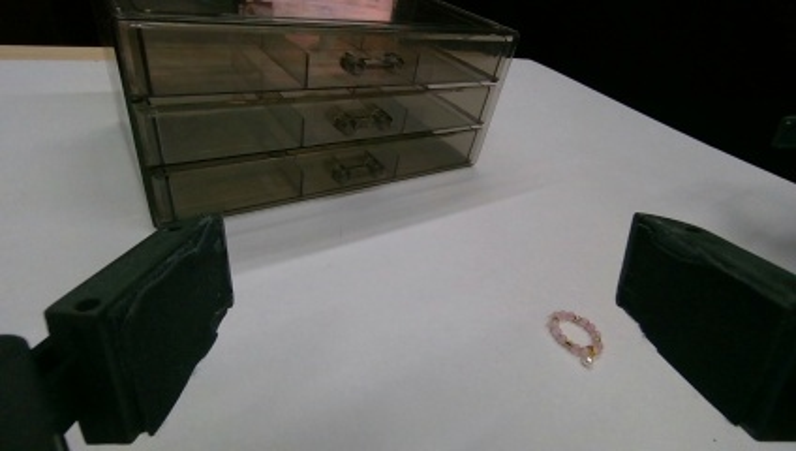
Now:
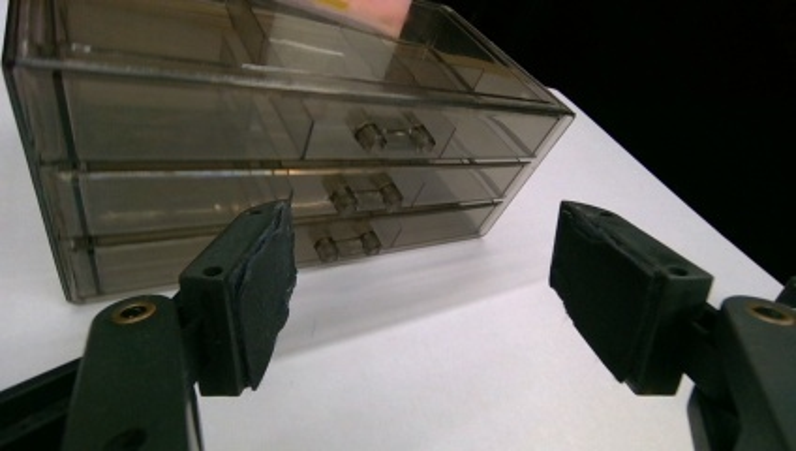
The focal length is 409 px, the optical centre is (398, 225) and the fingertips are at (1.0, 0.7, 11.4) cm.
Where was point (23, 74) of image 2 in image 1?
[120, 28]
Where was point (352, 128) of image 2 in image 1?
[338, 60]
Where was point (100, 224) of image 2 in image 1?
[171, 154]
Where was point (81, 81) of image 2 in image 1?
[153, 33]
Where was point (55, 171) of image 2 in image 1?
[141, 108]
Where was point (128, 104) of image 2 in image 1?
[183, 49]
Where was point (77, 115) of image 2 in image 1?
[153, 61]
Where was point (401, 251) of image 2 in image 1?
[405, 179]
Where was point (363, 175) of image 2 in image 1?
[356, 103]
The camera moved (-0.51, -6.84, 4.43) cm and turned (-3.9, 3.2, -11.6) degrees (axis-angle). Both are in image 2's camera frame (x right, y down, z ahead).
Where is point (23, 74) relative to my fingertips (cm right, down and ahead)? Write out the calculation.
Match in image 1: (120, 28)
Lens distortion: small
Corrected for the turn = (120, 28) rotated by (3.9, -3.2, 11.6) degrees = (125, -76)
Disparity in y = -76 - 74 = -150 px
Pixels from centre = -76 - 225 = -301 px
Depth = (focal length * move down - pixels from centre * move ahead) / disparity = (409 * (-6.84) - (-301) * 4.43) / (-150) = (-2797.56 - (-1333.43)) / (-150) = -1464.13 / (-150) = 9.8 cm
Right of the camera = (x - centre x) * depth / focal length = (23 - 398) * 9.8 / 409 = -9.0 cm
Down from the camera = (y - centre y) * depth / focal length = (74 - 225) * 9.8 / 409 = -3.6 cm
Offset = (right, down, depth) - fingertips = (-9.0, -3.6, 9.8) - (1.0, 0.7, 11.4) = (-10.0, -4.3, -1.6) cm
Between the fingers? no
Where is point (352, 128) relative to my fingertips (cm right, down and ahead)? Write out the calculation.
Match in image 1: (338, 60)
Lens distortion: small
Corrected for the turn = (338, 60) rotated by (3.9, -3.2, 11.6) degrees = (351, 14)
Disparity in y = 14 - 128 = -114 px
Pixels from centre = 14 - 225 = -211 px
Depth = (focal length * move down - pixels from centre * move ahead) / disparity = (409 * (-6.84) - (-211) * 4.43) / (-114) = (-2797.56 - (-934.73)) / (-114) = -1862.83 / (-114) = 16.3 cm
Right of the camera = (x - centre x) * depth / focal length = (352 - 398) * 16.3 / 409 = -1.8 cm
Down from the camera = (y - centre y) * depth / focal length = (128 - 225) * 16.3 / 409 = -3.9 cm
Offset = (right, down, depth) - fingertips = (-1.8, -3.9, 16.3) - (1.0, 0.7, 11.4) = (-2.8, -4.6, 4.9) cm
Between the fingers? no
